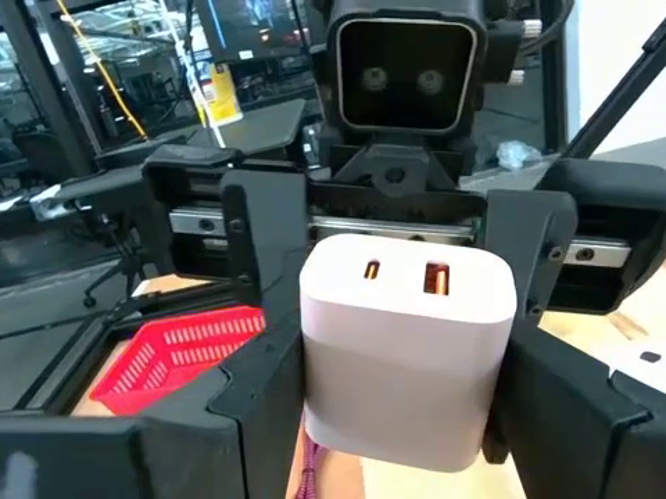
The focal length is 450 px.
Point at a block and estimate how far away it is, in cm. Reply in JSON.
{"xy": [405, 345], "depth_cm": 8.6}
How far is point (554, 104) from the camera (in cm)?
318.7
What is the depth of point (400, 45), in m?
0.14
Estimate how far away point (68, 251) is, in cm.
315.9
